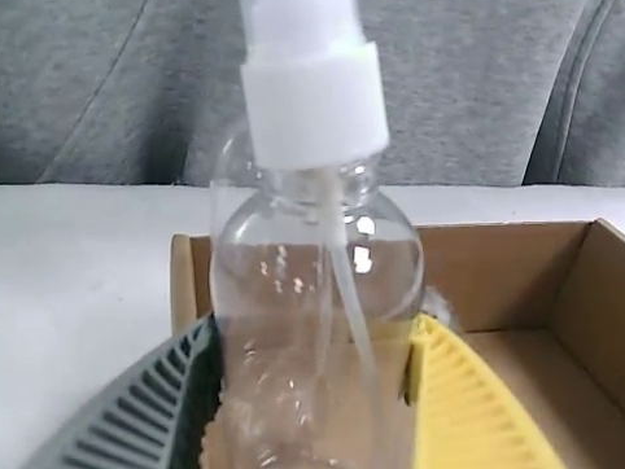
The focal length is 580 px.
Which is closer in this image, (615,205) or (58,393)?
(58,393)

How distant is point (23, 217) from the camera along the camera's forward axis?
30.3cm

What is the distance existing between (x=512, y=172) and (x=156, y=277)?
269mm

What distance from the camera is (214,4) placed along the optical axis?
1.093ft

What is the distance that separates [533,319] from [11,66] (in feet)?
1.06

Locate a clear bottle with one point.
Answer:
[315,275]

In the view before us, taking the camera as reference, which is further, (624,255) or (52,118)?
(52,118)

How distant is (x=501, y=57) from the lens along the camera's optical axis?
0.37 m

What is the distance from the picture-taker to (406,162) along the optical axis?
1.377ft

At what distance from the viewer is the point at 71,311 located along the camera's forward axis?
0.25 m

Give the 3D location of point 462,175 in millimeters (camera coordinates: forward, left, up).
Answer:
(425, -107, 42)

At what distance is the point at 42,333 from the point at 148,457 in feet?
0.59

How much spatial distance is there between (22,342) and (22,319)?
14 mm

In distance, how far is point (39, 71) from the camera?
34.7cm

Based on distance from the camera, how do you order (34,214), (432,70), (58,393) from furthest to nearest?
(432,70), (34,214), (58,393)

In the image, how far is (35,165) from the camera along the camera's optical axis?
386 mm

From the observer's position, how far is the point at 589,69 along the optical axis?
417mm

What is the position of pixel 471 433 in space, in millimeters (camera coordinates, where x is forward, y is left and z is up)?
(88, -23, -29)
